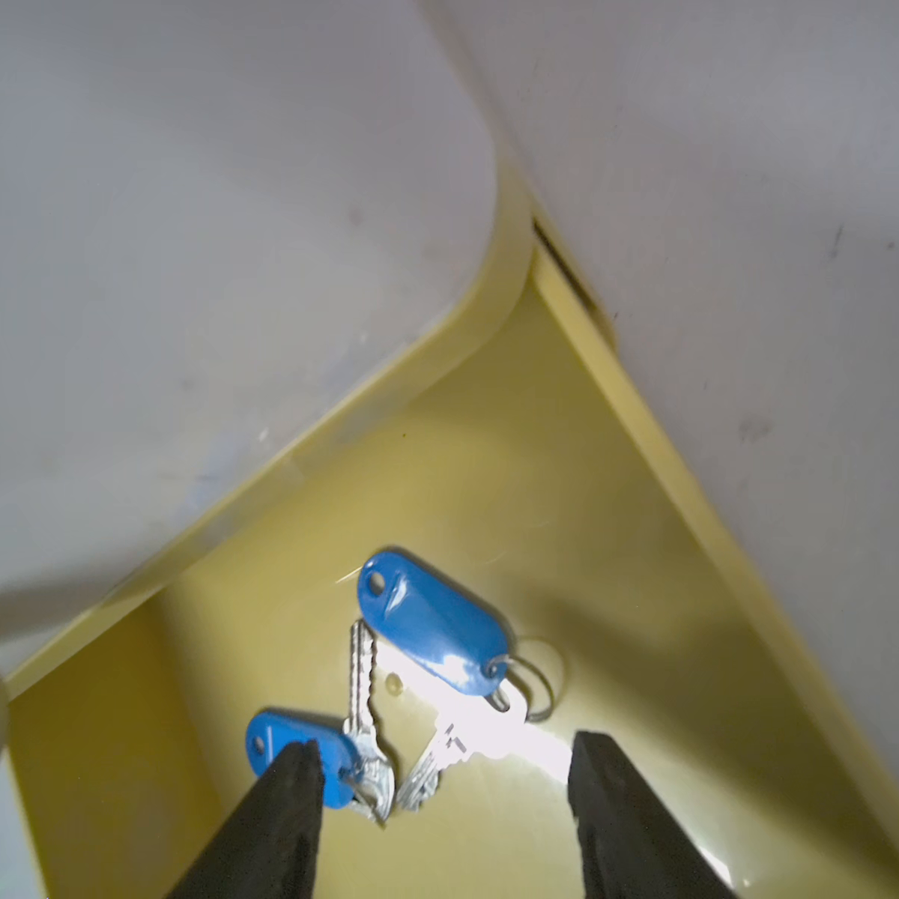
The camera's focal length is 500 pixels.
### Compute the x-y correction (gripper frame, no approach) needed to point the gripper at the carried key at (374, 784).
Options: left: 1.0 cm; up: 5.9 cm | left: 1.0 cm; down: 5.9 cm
left: 1.0 cm; down: 5.9 cm

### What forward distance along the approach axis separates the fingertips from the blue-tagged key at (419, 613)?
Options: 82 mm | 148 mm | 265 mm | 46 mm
46 mm

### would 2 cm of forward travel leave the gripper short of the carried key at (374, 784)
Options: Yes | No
Yes

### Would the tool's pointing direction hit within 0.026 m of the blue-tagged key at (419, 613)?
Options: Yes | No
Yes

